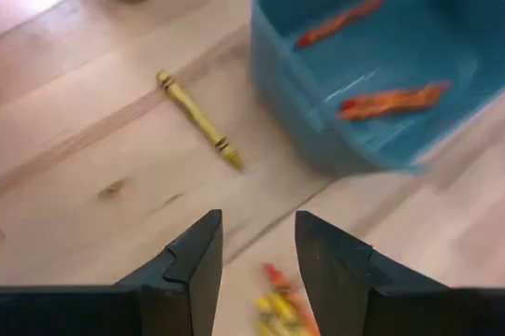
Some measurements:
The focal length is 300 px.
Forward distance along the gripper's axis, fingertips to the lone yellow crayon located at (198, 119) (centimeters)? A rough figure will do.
Around 12 cm.

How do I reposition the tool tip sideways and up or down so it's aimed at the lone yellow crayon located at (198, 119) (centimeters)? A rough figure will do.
Left by 4 cm; up by 2 cm.

